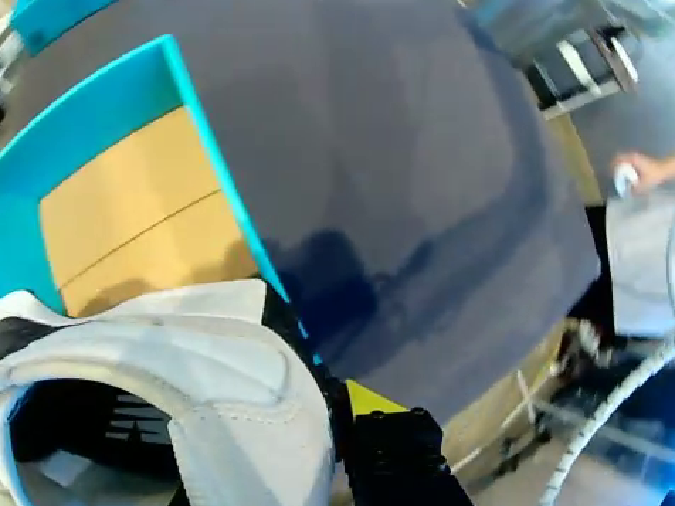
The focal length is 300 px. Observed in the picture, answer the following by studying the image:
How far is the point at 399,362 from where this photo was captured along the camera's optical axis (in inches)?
15.00

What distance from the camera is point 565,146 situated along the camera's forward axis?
155.4cm

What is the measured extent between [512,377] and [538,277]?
124.1 cm

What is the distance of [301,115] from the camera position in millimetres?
379

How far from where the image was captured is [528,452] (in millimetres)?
1280

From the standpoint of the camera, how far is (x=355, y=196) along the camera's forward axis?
15.17 inches

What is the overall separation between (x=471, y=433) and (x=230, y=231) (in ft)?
5.195

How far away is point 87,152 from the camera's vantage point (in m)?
0.284

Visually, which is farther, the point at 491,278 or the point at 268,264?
the point at 491,278

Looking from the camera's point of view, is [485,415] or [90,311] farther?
[485,415]

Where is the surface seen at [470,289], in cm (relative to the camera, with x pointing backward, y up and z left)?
(-41.4, -5.3, -19.8)

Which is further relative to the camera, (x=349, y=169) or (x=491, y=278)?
(x=491, y=278)

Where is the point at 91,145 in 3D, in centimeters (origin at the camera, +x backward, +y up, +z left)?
(-27.9, 15.0, 32.2)

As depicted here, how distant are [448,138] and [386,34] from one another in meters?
0.224

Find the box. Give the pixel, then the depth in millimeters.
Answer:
[98,132], 269 millimeters

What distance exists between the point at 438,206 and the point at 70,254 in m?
0.525

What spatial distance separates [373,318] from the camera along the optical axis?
378 millimetres

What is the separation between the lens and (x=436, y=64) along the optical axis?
442mm
